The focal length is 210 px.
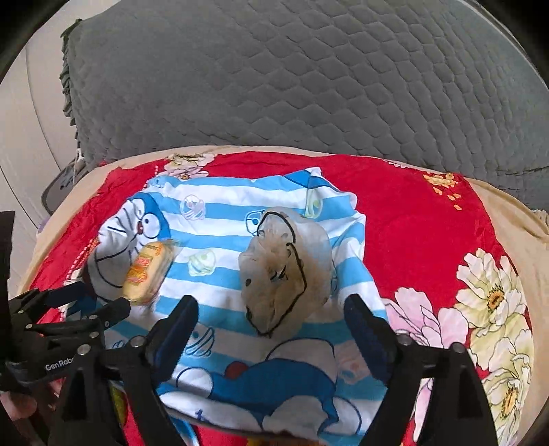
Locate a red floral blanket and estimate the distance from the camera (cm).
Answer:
[429, 240], 21.2 cm

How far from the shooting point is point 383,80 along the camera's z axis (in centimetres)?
29.2

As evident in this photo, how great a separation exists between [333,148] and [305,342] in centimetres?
39.9

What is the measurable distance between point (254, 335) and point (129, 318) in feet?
0.49

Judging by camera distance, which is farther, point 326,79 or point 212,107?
point 212,107

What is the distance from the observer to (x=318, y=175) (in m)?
0.20

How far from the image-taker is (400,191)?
269 mm

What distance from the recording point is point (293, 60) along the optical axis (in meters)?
0.30

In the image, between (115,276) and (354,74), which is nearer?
(115,276)

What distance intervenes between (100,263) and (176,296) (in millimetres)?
112

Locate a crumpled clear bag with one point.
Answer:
(285,271)

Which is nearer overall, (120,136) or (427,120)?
(427,120)

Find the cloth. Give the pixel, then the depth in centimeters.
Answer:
[223,213], 24.9 centimeters

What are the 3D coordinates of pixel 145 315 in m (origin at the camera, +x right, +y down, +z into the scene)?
(-0.142, 0.084, 0.192)

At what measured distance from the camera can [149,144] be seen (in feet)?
1.47

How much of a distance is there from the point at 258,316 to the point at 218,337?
47 millimetres

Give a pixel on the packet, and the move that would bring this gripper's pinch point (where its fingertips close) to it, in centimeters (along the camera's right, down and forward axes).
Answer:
[148,273], offset (-13.7, 0.0, 6.9)

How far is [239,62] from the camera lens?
31.1 cm

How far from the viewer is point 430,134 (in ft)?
1.12

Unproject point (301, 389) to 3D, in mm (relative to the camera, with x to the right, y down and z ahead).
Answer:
(23, 121, 138)

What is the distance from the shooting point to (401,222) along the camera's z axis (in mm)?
235
